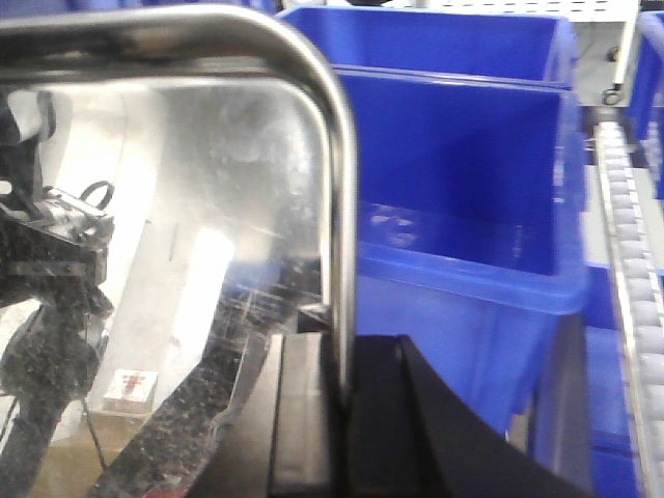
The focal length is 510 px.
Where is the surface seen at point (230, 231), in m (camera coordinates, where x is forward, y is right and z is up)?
(0.171, -0.033, 0.000)

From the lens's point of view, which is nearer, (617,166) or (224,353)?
(224,353)

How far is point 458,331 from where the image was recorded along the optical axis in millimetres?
332

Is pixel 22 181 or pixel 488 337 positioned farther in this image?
pixel 488 337

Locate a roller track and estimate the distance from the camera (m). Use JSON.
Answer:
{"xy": [627, 270], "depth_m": 0.527}

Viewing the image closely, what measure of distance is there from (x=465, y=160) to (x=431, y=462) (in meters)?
0.577

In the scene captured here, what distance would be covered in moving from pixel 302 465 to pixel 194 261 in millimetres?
108

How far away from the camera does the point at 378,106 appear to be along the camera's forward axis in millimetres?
619

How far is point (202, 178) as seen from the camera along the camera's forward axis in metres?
0.179

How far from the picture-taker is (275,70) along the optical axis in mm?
158

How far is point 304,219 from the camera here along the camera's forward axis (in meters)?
0.158

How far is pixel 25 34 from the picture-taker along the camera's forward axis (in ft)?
0.558

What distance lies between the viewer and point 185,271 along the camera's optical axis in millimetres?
177

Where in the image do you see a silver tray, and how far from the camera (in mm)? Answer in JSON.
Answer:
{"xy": [187, 208], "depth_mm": 181}

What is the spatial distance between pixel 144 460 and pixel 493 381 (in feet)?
0.802

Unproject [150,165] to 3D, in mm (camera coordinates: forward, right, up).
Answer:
(186, -65, 25)

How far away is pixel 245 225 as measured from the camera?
6.65 inches

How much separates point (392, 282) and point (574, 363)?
0.196m
